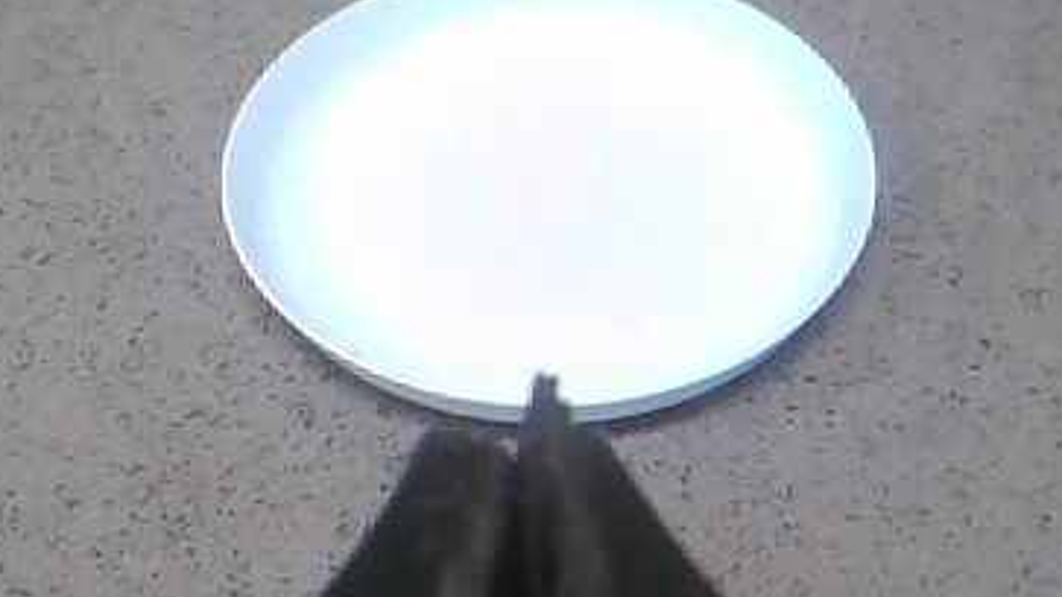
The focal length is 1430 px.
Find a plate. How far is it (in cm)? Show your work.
Location: (586, 174)
Opposite edges: (223, 190), (873, 190)
Size in the image = 873 - 223 = 650 px
Physical size ~ 18.1 cm
Distance from the camera = focal length * physical size / size in the image = 1430 * 18.1 / 650 = 39.8 cm
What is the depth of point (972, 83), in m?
0.455
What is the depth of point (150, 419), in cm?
36.7
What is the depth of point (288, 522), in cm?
34.5
